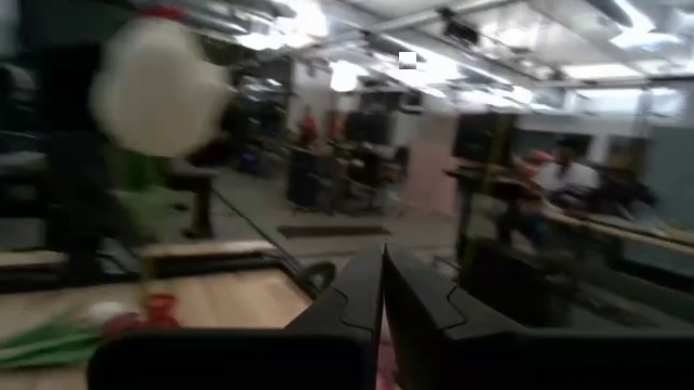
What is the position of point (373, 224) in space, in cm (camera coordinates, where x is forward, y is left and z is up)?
(426.9, -28.4, -34.6)

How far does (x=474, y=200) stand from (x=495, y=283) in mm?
799

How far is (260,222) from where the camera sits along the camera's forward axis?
143.25 inches

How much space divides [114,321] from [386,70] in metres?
4.963

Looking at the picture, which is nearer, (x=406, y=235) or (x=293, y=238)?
(x=293, y=238)

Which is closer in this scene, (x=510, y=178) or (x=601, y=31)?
(x=510, y=178)

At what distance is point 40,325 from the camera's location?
1.527ft

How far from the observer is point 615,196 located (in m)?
2.769

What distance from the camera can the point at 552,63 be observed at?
4678mm

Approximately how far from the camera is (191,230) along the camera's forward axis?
3034 millimetres

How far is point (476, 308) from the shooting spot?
6.6 cm

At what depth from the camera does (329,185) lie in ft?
15.718

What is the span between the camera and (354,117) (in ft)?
15.255

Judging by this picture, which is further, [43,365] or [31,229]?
[31,229]

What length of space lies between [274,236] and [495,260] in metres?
1.965

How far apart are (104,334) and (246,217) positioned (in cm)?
340.0

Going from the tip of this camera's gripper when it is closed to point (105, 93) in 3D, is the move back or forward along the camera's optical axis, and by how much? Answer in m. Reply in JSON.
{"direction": "forward", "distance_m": 0.109}

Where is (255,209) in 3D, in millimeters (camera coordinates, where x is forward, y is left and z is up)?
(4086, 1095, -156)

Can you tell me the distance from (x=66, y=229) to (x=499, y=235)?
289.8 centimetres

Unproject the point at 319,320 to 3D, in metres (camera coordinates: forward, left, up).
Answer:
(0.061, 0.005, -0.021)

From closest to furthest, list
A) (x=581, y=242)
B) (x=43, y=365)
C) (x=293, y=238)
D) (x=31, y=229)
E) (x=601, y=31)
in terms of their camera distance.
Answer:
(x=43, y=365)
(x=31, y=229)
(x=581, y=242)
(x=293, y=238)
(x=601, y=31)

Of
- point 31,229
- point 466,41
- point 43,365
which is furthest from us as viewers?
point 466,41

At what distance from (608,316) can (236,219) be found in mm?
3242

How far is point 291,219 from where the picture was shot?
3945 millimetres

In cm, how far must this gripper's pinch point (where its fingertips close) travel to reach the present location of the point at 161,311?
36.4

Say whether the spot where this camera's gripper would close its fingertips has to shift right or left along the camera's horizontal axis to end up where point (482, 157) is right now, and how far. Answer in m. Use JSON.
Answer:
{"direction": "right", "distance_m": 0.976}

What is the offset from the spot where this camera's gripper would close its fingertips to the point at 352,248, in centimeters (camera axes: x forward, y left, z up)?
(324.7, -1.7, -48.0)
